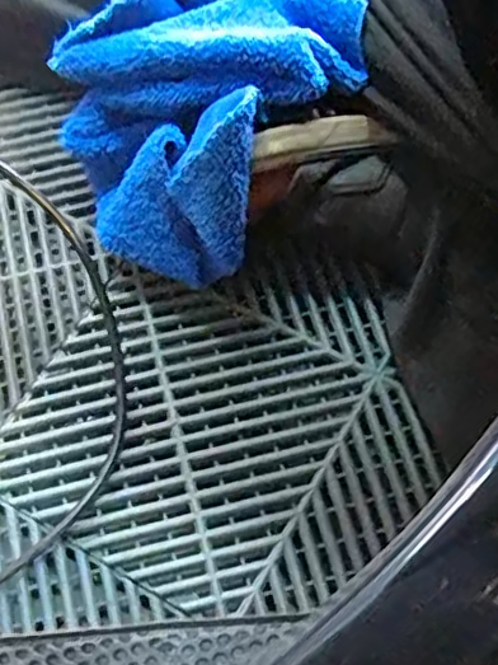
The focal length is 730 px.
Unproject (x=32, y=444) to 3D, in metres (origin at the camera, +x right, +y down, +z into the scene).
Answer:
(-0.144, 0.074, 0.471)

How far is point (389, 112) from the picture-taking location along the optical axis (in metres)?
0.469

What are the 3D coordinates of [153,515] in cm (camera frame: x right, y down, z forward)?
(-6.1, 11.6, 44.8)

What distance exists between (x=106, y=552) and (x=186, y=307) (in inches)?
7.08

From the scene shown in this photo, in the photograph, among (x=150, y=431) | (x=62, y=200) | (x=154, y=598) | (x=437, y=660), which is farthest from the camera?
(x=62, y=200)

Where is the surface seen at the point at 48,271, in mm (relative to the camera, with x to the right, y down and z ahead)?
(-146, -44, 531)

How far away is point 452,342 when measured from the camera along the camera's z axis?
47.5 cm

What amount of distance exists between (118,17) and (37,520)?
1.059 ft

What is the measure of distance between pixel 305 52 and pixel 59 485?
30.1 centimetres

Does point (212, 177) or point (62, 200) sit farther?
point (62, 200)

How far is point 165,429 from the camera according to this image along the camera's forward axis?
0.473 m

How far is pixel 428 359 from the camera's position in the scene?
0.479 meters

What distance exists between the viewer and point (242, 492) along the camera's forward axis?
45.6cm

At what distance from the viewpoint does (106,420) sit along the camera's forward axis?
47.7cm

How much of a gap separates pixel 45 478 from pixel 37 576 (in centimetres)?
6.3

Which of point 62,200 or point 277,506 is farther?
point 62,200

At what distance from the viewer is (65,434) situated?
18.68 inches

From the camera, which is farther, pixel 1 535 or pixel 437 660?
pixel 1 535

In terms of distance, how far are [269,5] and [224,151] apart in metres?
0.109

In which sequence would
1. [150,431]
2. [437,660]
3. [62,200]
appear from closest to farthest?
[437,660]
[150,431]
[62,200]

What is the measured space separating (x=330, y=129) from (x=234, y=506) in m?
0.242

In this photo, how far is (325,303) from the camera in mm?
524

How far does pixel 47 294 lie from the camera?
526 mm
